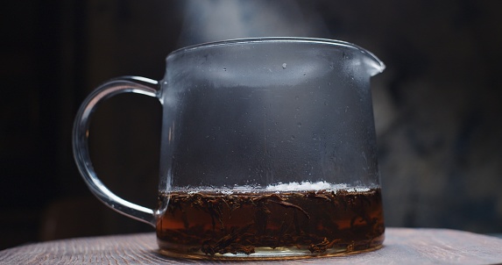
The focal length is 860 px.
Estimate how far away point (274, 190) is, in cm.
37.2
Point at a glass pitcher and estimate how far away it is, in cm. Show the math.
Location: (259, 151)
Edge pixels: (75, 148), (375, 151)
Size in pixels = sqrt((375 - 75)**2 + (151 - 148)**2) = 300 px
Physical size ~ 13.5 cm
Distance from the camera = focal length * physical size / size in pixels = 860 * 13.5 / 300 = 38.7 cm
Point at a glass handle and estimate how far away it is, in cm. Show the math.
Location: (83, 141)
Edge pixels: (108, 82), (111, 208)
Size in pixels = sqrt((111 - 108)**2 + (208 - 82)**2) = 126 px
Physical size ~ 6.3 cm
Distance from the camera = focal length * physical size / size in pixels = 860 * 6.3 / 126 = 43.0 cm
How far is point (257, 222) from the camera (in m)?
0.370
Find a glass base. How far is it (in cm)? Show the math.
Location: (269, 253)
Edge pixels: (160, 253), (381, 246)
Size in pixels = sqrt((381 - 160)**2 + (253 - 246)**2) = 221 px
Physical size ~ 9.6 cm
Distance from the camera = focal length * physical size / size in pixels = 860 * 9.6 / 221 = 37.4 cm
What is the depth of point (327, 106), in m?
0.393
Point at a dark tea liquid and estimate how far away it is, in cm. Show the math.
Location: (271, 222)
Edge pixels: (157, 225), (383, 220)
Size in pixels = sqrt((383 - 157)**2 + (225 - 220)**2) = 226 px
Physical size ~ 9.9 cm
Distance from the camera = focal length * physical size / size in pixels = 860 * 9.9 / 226 = 37.7 cm
